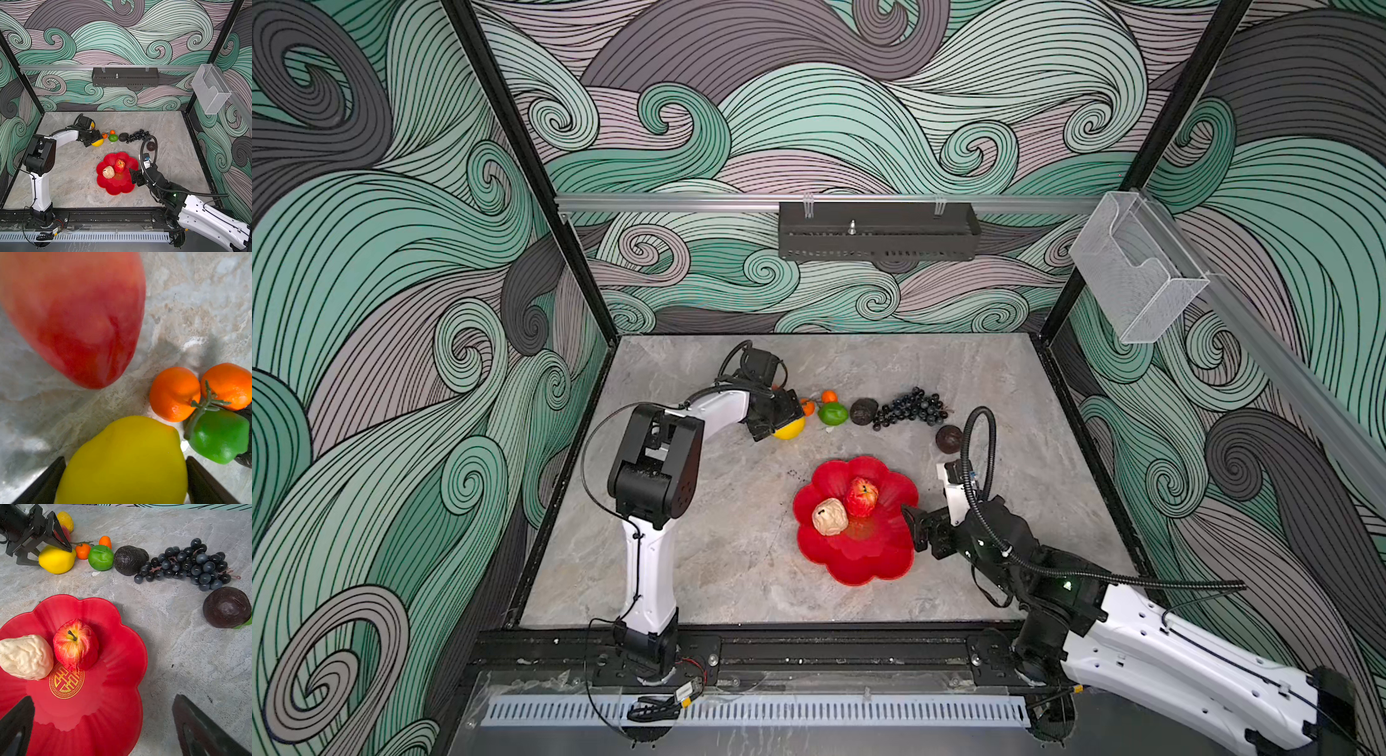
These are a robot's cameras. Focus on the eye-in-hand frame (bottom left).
The camera's distance to the fruit bowl seen at (x=127, y=645) comes out to 237 mm.
With respect to the fingers, the fruit bowl seen at (x=127, y=645) is located on the right.
